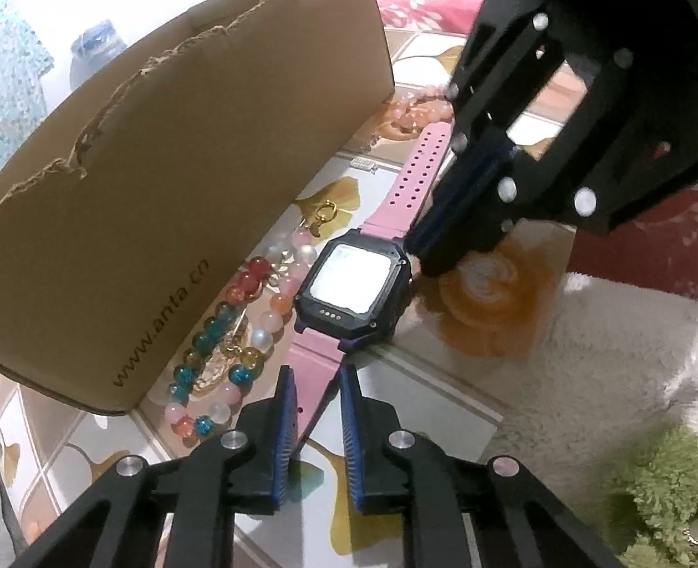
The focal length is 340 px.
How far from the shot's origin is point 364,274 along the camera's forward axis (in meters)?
0.125

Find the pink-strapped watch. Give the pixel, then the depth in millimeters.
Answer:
(355, 286), 123 millimeters

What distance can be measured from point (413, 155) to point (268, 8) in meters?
0.101

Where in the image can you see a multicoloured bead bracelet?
(227, 350)

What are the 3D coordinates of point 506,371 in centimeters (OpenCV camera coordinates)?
(5.5, 2.9, 10.6)

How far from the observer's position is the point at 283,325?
137 millimetres

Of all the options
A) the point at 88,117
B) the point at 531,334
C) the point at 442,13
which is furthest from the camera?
the point at 442,13

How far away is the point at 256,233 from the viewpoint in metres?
0.161

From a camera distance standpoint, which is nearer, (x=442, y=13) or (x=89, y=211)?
(x=89, y=211)

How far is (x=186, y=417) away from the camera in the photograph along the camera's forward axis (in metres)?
0.124

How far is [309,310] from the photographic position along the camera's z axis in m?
0.122

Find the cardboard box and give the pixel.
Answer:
(183, 172)

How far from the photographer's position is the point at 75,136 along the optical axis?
0.671ft

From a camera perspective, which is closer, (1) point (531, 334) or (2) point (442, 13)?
(1) point (531, 334)

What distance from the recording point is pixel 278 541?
0.297ft

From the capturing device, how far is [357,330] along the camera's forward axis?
116mm

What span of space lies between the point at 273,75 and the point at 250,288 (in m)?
0.097

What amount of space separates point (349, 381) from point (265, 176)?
102 millimetres

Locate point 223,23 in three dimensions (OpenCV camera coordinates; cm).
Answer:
(-10.9, -24.5, 23.2)

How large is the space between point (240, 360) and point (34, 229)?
0.094 m
